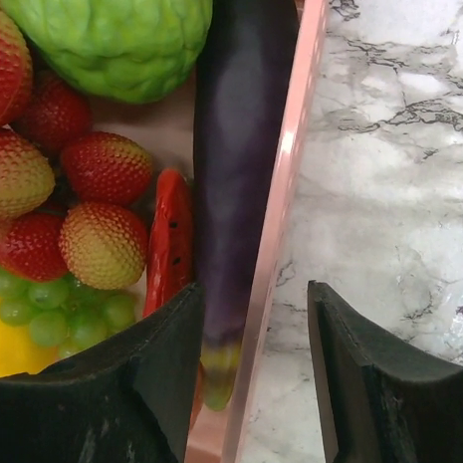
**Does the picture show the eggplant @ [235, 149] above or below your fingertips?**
In the picture, the eggplant @ [235, 149] is above the fingertips.

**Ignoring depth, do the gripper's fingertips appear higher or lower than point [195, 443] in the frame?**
The gripper's fingertips are higher in the frame.

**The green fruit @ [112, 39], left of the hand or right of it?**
To line up with the green fruit @ [112, 39], the gripper must shift left.

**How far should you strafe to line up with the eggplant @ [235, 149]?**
Seen from the wrist camera, the eggplant @ [235, 149] is offset from the fingertips by 1.0 cm to the left.

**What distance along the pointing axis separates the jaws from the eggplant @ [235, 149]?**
The fingertips would draw level with the eggplant @ [235, 149] after a forward move of 5.8 cm.

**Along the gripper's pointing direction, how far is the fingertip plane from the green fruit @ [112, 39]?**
Projected onto the approach axis, the distance from the fingertips to the green fruit @ [112, 39] comes to 5.3 cm.

